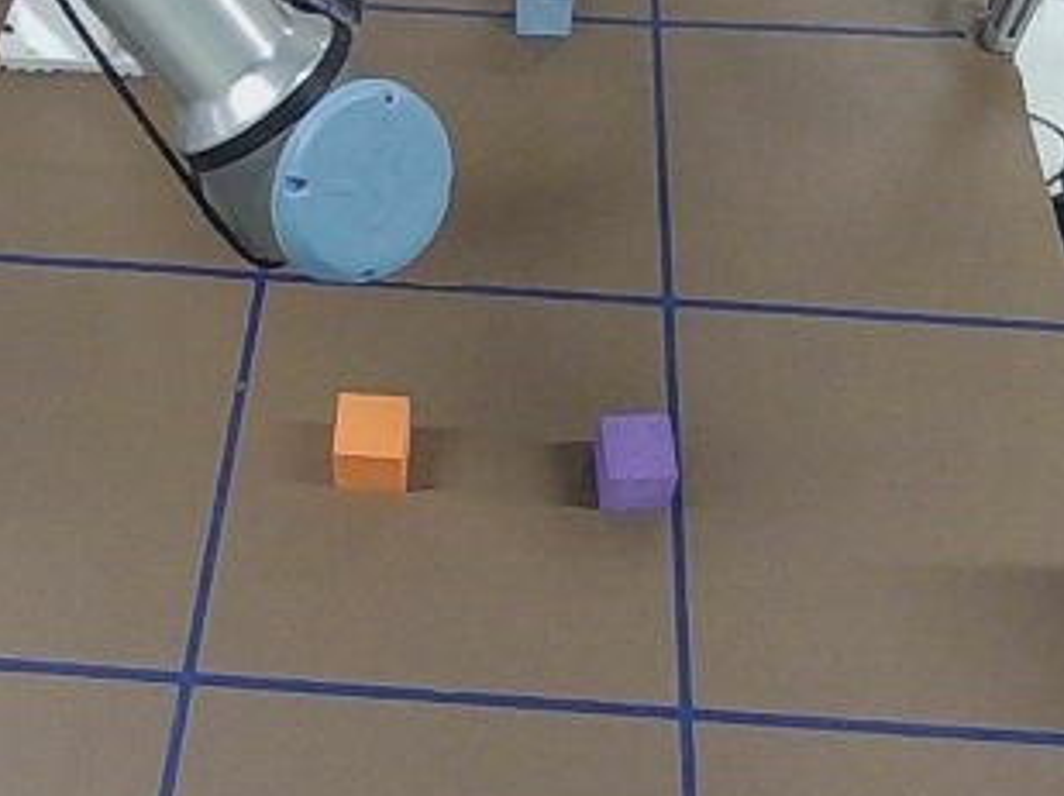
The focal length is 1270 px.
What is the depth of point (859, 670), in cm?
102.6
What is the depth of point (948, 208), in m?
1.300
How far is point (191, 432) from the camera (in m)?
1.148
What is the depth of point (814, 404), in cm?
116.7
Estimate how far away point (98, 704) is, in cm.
100.5
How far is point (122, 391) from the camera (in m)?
1.171
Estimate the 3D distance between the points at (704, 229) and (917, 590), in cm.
40.9
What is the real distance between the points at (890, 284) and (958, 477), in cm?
21.5
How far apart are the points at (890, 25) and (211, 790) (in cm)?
109.5
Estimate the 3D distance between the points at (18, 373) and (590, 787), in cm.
62.8
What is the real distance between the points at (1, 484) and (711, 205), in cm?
73.8
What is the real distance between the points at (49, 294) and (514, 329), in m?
0.452
